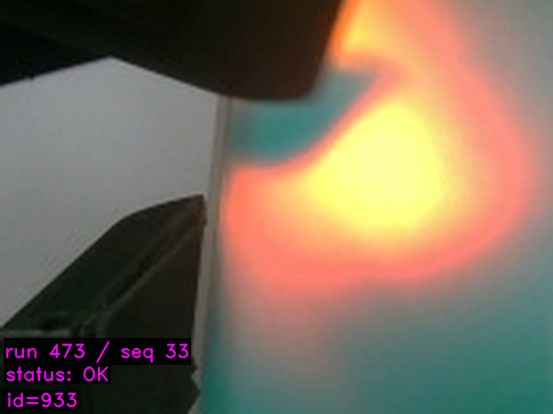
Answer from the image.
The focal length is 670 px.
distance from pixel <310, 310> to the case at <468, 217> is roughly 22 millimetres
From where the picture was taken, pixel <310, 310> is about 83 millimetres away.
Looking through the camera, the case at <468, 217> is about 79 millimetres away.
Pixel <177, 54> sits 76 millimetres from the camera.
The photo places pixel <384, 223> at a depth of 81 millimetres.
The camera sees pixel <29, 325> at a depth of 67 millimetres.
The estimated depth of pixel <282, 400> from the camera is 83 millimetres.
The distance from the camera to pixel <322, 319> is 82 millimetres.
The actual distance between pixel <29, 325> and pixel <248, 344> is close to 26 millimetres.
